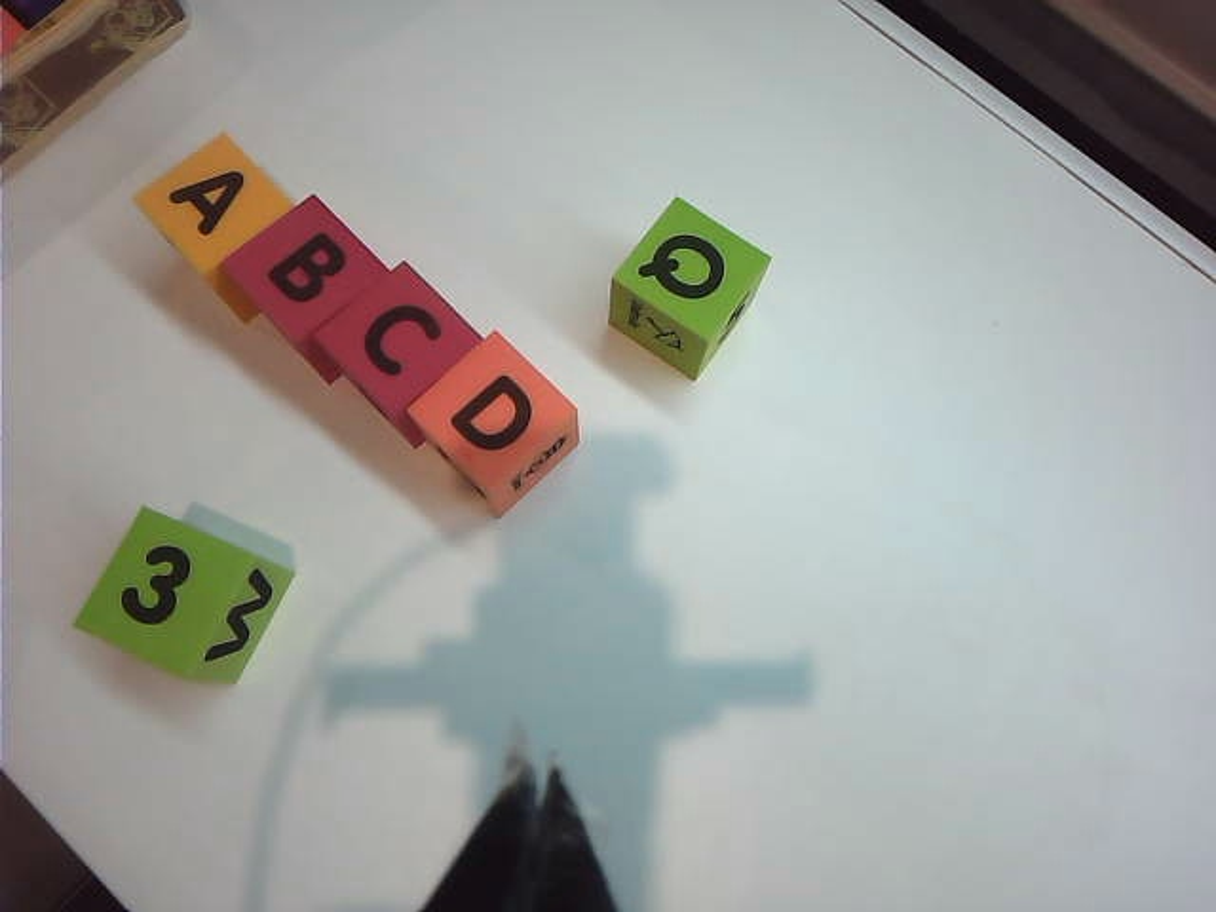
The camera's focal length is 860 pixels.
If a pointer landed on the orange block at pixel (x=217, y=200) when it was meant for the cube at pixel (x=686, y=284), which direction would correct it, right or left?
right

Mirror the photo across its vertical centre line. From the cube at pixel (x=686, y=284), which way is the orange block at pixel (x=217, y=200) now, right or left?
right

